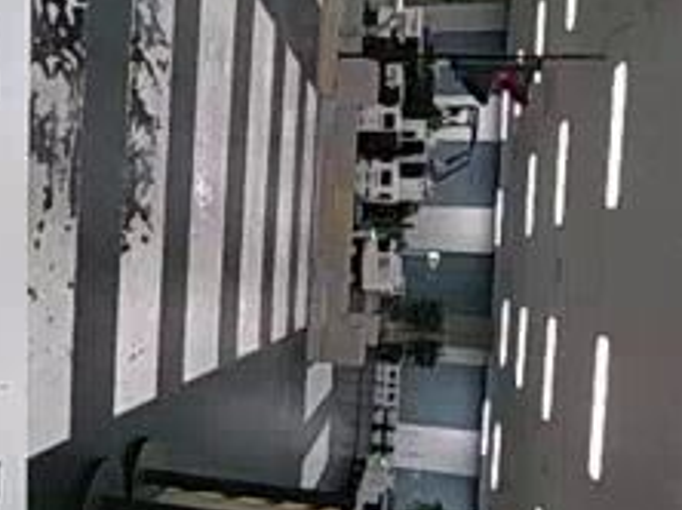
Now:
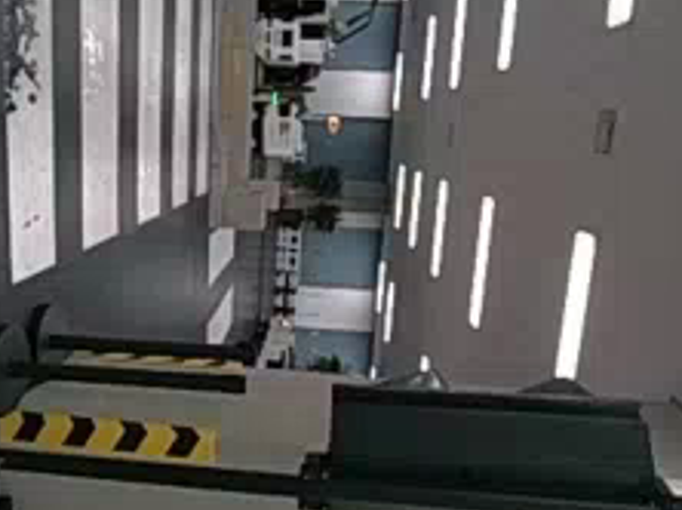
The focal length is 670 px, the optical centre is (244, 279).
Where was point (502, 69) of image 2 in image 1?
[610, 206]
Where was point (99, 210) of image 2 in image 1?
[200, 344]
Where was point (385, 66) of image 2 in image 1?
[485, 201]
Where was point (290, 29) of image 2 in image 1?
[389, 168]
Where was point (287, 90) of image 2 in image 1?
[386, 226]
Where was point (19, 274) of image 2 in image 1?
[121, 407]
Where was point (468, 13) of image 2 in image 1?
[571, 152]
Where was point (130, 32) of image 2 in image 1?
[237, 176]
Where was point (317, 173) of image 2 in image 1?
[417, 308]
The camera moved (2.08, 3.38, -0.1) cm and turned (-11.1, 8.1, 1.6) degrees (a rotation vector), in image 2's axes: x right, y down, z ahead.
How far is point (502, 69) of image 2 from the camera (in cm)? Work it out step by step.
In image 1: (610, 206)
Lens distortion: small
With the camera's turn undone = (610, 206) rotated by (11.1, -8.1, -1.6) degrees = (503, 70)
Parallax in x = 503 − 502 = 1 px, too small to triangulate
Depth by eye ≈ 602.7 cm
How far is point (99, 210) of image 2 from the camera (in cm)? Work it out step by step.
In image 1: (200, 344)
Lens distortion: small
With the camera's turn undone = (200, 344) rotated by (11.1, -8.1, -1.6) degrees = (103, 216)
Parallax in y = 216 − 210 = 6 px, too small to triangulate
Depth by eye ≈ 337.2 cm
